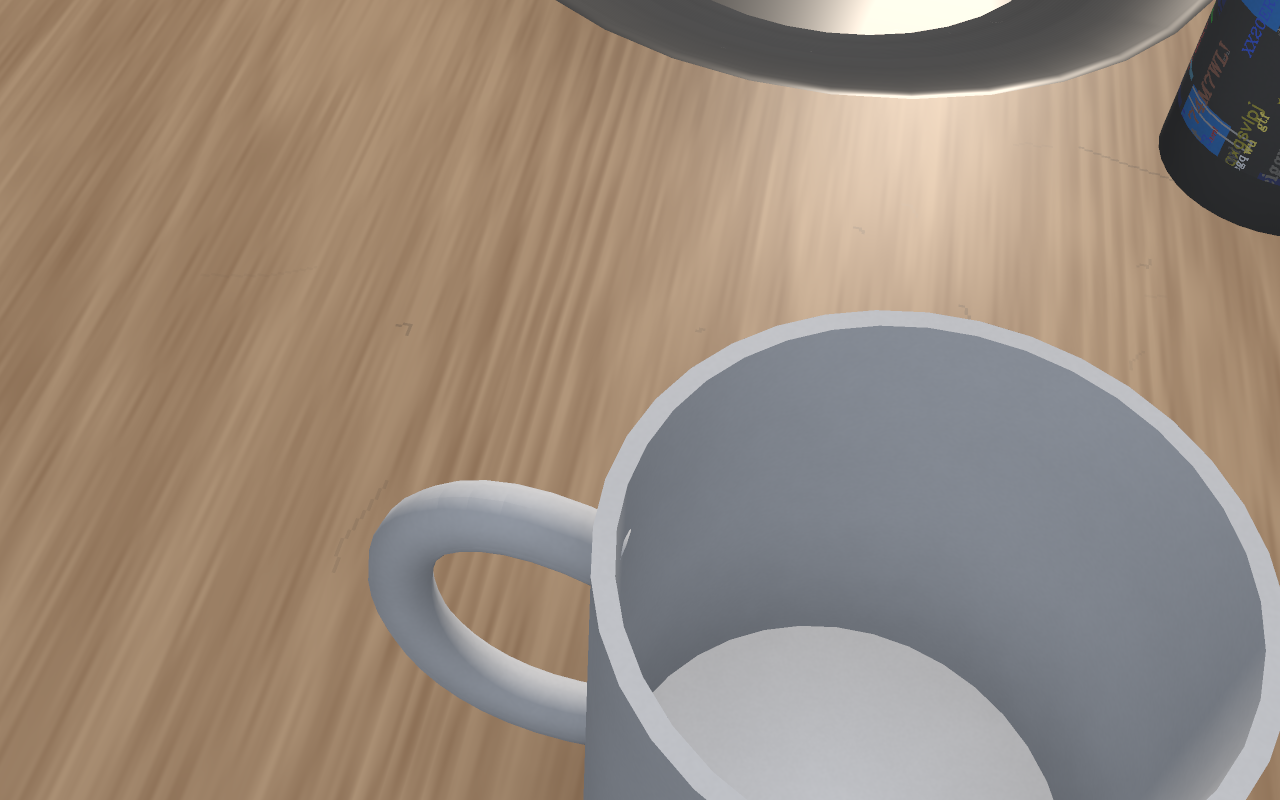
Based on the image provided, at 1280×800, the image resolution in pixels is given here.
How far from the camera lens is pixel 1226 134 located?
334mm

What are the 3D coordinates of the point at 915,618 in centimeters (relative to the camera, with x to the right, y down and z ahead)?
(5.0, 4.0, 25.5)

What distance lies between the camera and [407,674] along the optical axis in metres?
0.259

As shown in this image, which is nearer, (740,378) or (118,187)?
(740,378)

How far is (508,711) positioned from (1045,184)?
0.669 ft

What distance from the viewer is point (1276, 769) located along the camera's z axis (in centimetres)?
25.5

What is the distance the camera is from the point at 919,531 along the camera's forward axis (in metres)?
0.236

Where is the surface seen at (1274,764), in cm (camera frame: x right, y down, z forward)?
(11.6, 6.7, 25.5)

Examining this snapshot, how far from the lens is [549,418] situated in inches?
11.74

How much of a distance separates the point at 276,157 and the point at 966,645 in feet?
0.671

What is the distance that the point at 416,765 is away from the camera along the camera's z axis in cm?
24.8

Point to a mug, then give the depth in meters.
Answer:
(879,583), 0.251 meters

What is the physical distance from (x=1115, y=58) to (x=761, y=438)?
0.195 metres

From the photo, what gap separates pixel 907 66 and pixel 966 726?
0.587 feet

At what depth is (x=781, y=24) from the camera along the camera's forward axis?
0.383 meters

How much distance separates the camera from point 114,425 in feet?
0.958

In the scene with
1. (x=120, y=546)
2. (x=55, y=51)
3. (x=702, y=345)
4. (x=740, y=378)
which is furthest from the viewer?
(x=55, y=51)

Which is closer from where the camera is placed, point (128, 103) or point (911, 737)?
point (911, 737)
